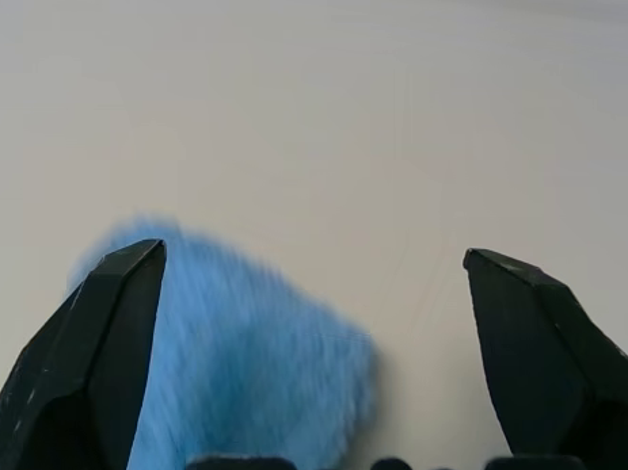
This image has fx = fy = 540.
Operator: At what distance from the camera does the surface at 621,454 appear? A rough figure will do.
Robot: 8 cm
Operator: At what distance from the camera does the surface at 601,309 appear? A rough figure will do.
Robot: 21 cm
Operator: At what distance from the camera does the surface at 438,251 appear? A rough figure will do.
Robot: 21 cm
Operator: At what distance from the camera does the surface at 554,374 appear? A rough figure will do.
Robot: 9 cm
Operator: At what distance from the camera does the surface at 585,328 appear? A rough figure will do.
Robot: 9 cm
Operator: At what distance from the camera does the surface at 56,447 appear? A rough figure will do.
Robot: 7 cm
